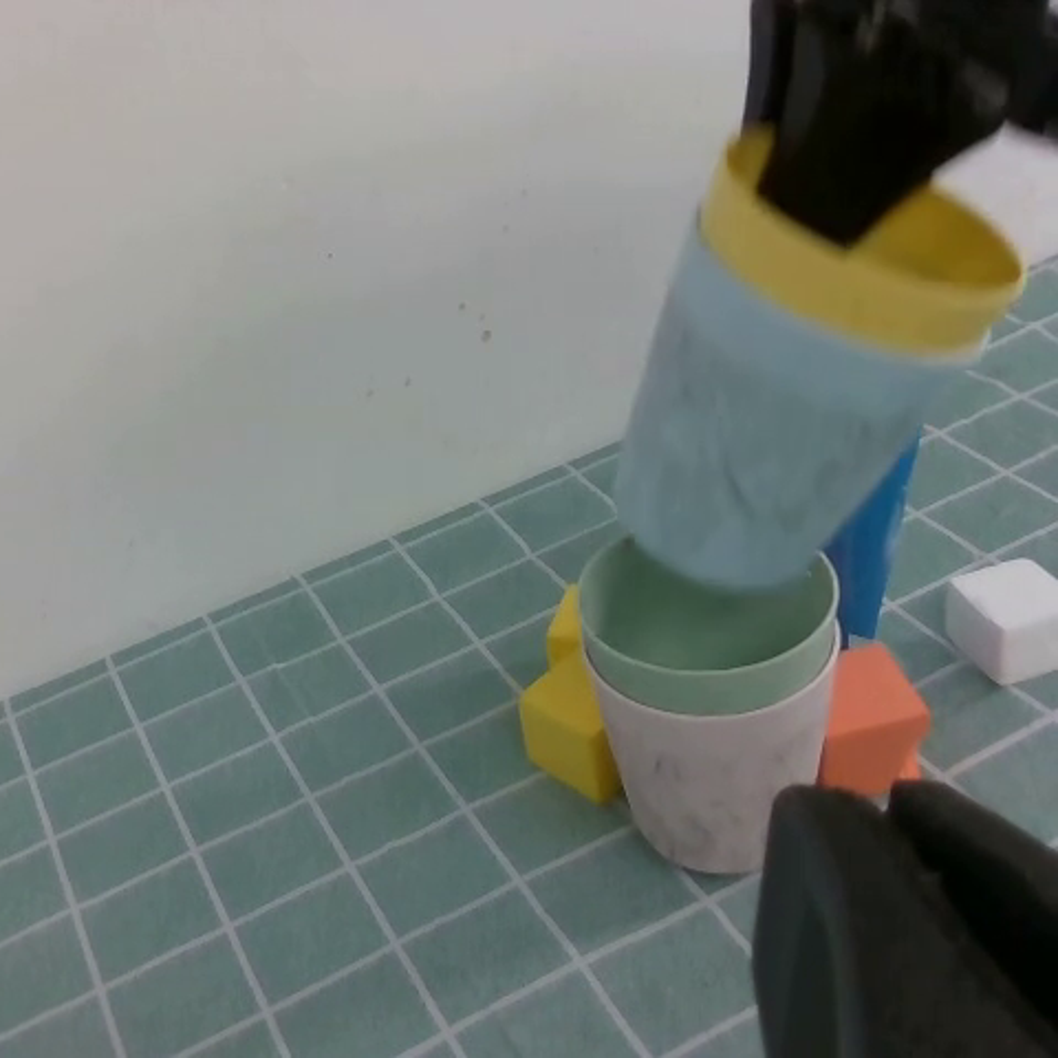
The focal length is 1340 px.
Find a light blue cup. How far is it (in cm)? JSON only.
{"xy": [772, 419], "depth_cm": 35.2}
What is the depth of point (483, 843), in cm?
50.0
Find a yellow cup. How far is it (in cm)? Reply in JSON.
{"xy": [849, 292], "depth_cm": 32.4}
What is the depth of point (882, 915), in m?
0.090
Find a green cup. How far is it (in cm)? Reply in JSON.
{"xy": [677, 644], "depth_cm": 47.0}
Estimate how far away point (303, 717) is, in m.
0.581
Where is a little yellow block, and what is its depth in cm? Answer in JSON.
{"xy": [565, 737], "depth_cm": 49.6}
